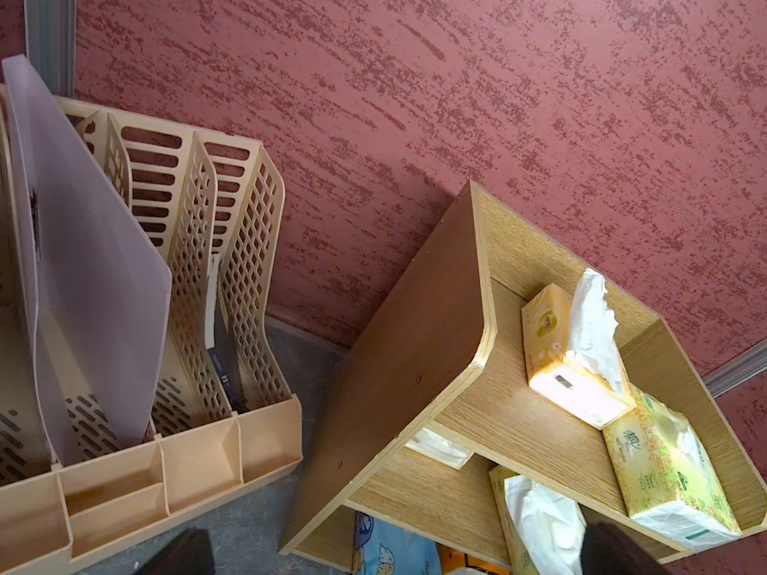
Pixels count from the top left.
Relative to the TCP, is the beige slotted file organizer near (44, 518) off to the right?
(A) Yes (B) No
B
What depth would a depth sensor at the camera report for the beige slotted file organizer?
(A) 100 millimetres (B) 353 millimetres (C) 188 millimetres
B
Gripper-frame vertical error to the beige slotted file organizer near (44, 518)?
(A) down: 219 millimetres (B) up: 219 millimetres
A
